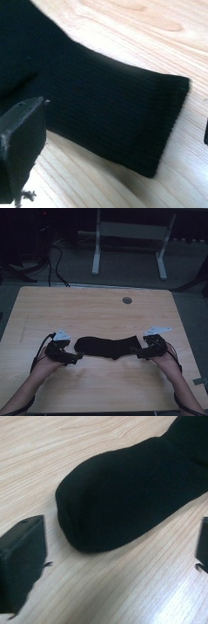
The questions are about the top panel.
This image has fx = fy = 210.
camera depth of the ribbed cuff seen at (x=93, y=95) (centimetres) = 15.7
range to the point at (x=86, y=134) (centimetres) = 14.7
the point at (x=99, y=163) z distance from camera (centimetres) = 14.2
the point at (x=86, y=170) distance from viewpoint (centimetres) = 14.1
